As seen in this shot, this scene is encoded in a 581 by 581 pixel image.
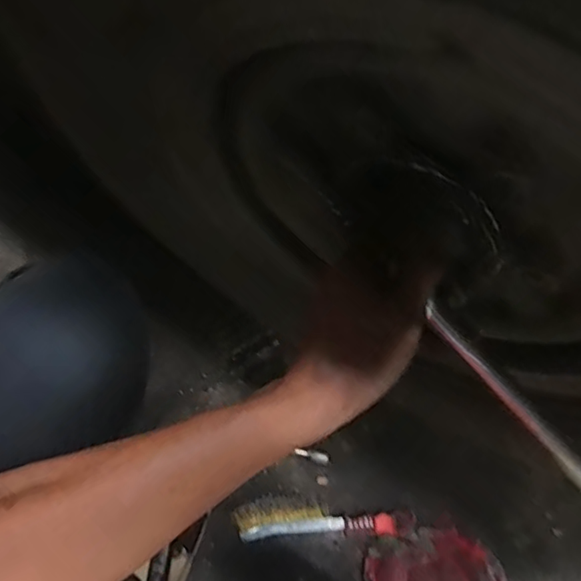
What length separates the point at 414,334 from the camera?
0.30m

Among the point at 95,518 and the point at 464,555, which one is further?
the point at 464,555

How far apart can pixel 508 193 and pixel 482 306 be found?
0.508 feet

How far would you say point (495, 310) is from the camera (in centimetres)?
46.4

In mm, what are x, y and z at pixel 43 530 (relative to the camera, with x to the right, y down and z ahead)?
(-127, 124, 263)

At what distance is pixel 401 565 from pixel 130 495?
0.53 metres

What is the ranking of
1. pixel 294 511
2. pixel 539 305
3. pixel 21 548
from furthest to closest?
pixel 294 511, pixel 539 305, pixel 21 548

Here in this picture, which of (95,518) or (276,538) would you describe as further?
(276,538)

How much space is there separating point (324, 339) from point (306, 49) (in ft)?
0.52

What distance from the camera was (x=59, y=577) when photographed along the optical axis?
27.2 cm

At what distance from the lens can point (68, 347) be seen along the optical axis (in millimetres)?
307

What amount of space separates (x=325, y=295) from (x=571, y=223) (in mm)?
159

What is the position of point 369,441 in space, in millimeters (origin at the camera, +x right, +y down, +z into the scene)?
(110, 212, 743)

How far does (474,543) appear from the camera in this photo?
2.352 feet

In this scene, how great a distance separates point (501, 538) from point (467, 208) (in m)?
0.56

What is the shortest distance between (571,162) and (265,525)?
1.921 feet

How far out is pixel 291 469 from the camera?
29.04 inches

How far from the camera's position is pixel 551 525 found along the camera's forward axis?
722mm

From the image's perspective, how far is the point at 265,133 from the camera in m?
0.42

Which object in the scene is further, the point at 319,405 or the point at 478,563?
the point at 478,563

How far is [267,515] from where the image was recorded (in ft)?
2.28

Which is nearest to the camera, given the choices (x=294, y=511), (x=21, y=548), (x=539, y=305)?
(x=21, y=548)

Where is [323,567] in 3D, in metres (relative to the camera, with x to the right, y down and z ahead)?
(0.044, 0.368, 0.696)
